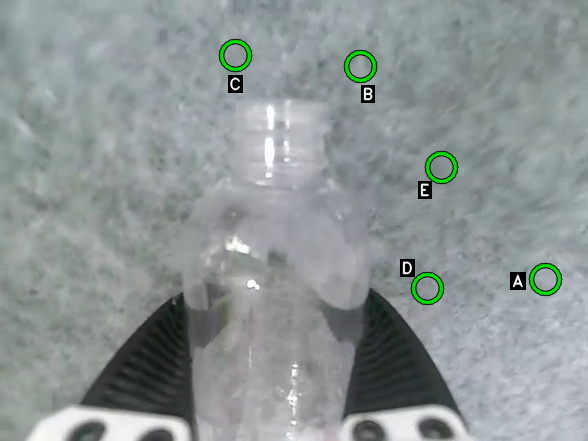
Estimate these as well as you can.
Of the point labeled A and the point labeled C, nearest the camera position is the point labeled C.
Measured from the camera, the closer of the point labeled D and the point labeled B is the point labeled B.
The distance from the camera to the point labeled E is 10.9 centimetres.
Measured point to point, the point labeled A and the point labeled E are 5.1 centimetres apart.
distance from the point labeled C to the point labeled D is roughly 8.3 centimetres
